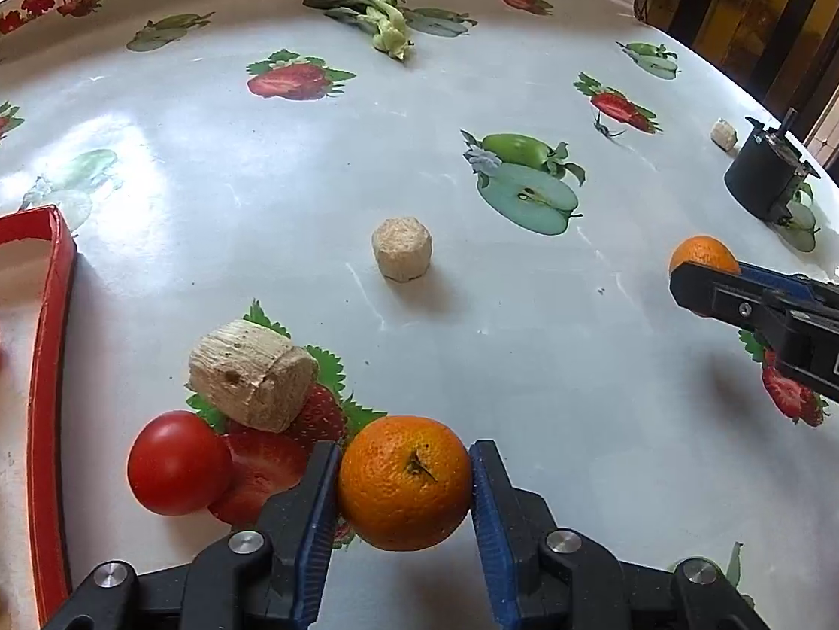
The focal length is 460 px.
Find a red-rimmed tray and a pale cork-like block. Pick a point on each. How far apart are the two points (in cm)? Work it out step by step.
Red-rimmed tray: pixel (55, 322), depth ≈ 14.2 cm
Pale cork-like block: pixel (253, 374), depth ≈ 13.0 cm
Gap across the image ≈ 9.1 cm
Depth gap = 14.2 − 13.0 = 1.2 cm
Total distance = √(gap across the image² + depth gap²) = √(9.1² + 1.2²) = 9.2 cm
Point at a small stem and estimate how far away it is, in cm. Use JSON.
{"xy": [414, 464], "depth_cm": 10.4}
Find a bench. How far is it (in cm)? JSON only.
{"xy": [501, 307], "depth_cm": 19.5}
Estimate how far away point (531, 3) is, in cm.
45.8
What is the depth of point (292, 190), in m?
0.218
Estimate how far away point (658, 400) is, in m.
0.180
